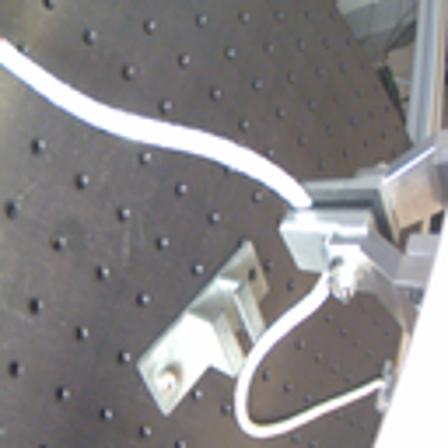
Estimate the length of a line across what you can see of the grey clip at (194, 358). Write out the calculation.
Real size ≈ 8.4 cm
Opposite edges: (157, 400), (263, 284)
Size in pixels = √((263 − 157)² + (400 − 284)²) = 157 px
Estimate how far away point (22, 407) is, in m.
0.147
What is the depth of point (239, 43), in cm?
22.2
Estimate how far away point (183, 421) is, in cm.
19.8
